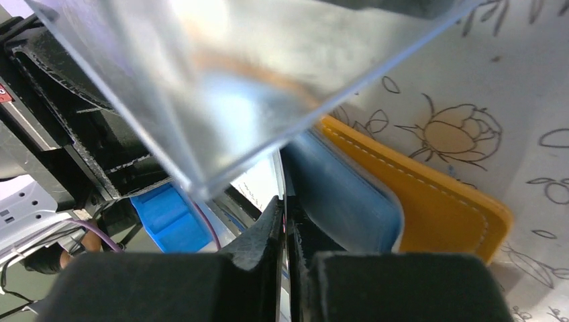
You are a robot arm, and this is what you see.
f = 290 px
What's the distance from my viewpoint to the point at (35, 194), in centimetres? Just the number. 37.3
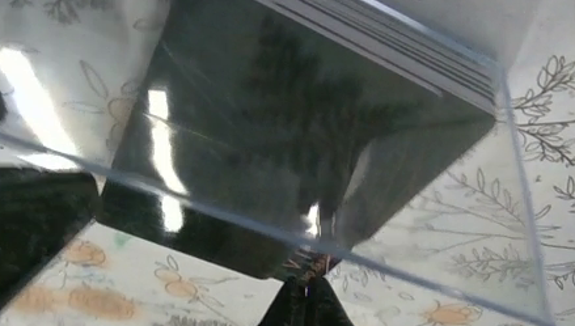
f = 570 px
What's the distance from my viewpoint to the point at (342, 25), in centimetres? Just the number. 11.9
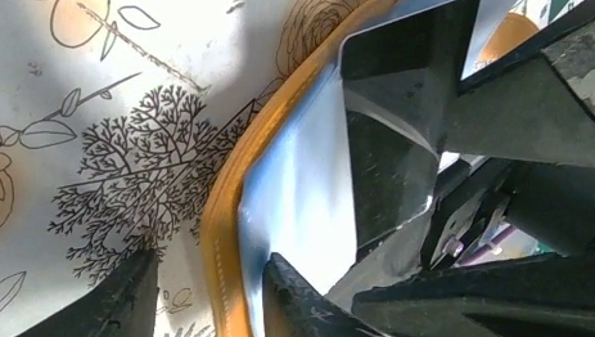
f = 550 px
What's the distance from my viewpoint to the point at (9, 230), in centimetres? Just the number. 10.6
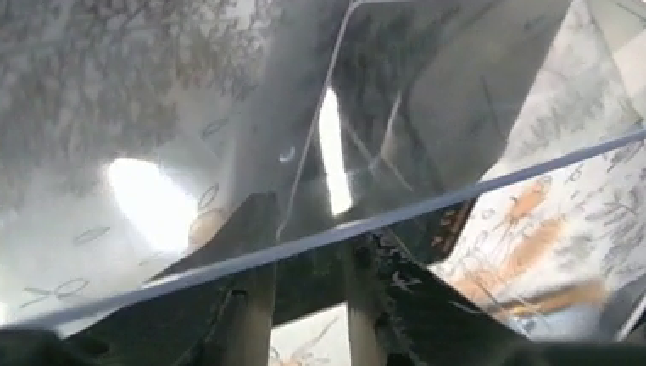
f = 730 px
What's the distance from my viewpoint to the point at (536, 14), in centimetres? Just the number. 16.5
